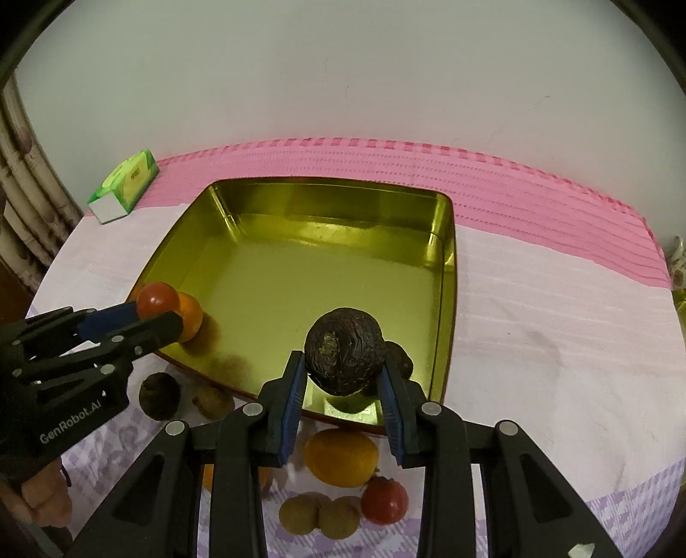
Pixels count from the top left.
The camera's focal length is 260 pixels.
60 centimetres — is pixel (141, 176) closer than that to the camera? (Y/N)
Y
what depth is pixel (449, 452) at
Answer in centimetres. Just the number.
5.7
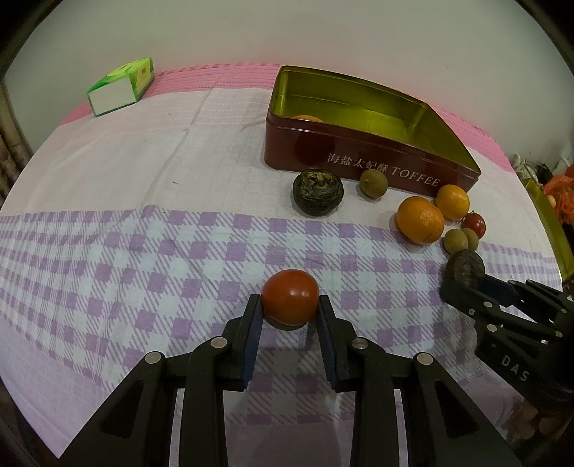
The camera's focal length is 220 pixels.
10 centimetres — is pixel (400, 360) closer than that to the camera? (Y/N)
Y
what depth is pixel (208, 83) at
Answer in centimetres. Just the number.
28.4
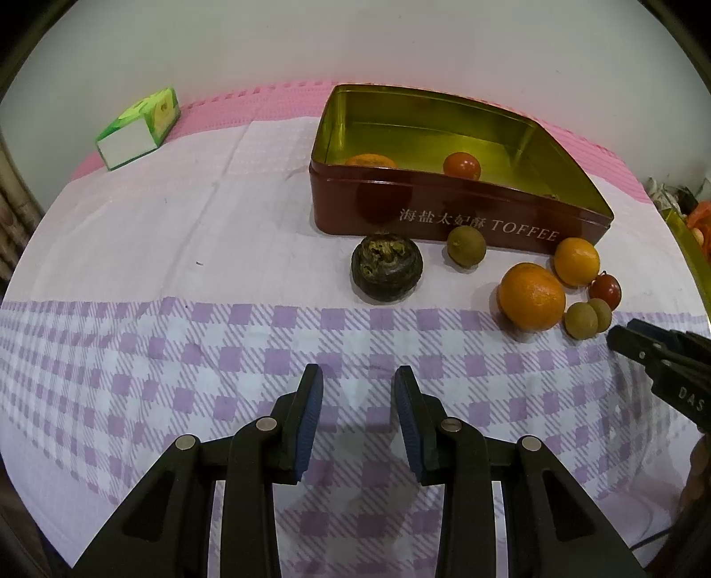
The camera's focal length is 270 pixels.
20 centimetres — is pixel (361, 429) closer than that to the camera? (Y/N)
Y
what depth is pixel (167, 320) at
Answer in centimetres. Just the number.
13.5
